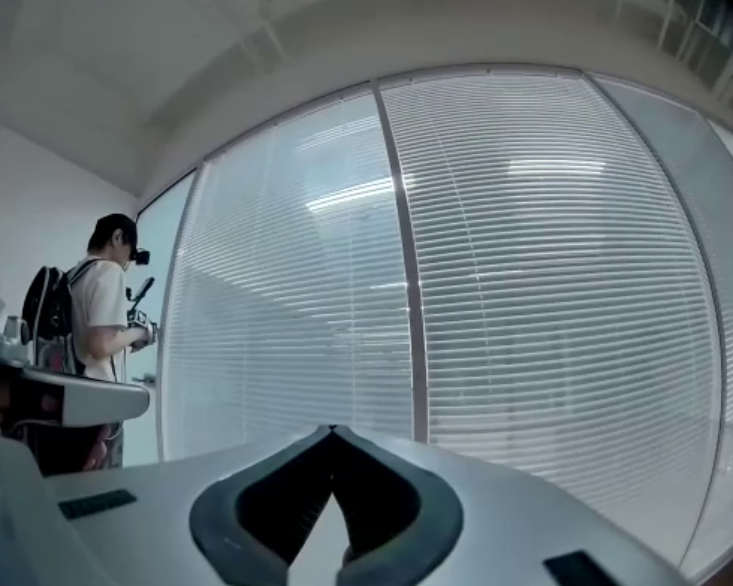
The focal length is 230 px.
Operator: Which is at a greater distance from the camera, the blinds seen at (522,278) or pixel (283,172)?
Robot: pixel (283,172)
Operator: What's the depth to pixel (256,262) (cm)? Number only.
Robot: 80.4
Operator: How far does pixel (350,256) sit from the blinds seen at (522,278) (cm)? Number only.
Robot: 49.2
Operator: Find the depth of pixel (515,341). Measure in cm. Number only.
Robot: 51.9
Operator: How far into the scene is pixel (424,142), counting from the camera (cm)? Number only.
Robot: 77.5
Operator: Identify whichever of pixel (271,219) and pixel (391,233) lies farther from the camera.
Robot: pixel (271,219)
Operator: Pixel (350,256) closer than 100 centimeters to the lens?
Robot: Yes
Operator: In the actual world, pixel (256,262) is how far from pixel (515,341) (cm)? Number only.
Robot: 87.6
